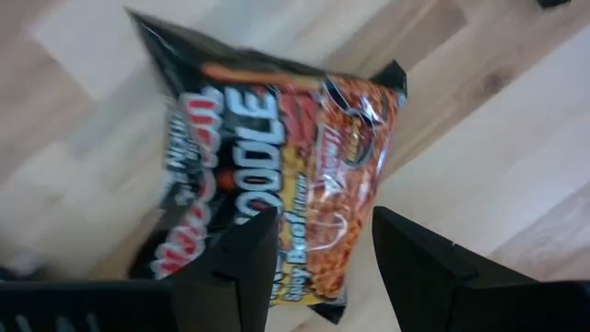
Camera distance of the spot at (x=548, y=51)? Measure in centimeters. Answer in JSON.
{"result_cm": 17.1}
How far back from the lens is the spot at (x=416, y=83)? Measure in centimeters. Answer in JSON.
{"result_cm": 16.6}
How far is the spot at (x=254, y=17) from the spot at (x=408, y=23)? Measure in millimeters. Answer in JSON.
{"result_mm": 81}
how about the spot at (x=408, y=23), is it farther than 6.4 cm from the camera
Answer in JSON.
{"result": true}
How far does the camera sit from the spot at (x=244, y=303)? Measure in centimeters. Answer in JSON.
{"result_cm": 6.4}
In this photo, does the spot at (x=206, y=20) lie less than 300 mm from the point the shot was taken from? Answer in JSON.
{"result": true}
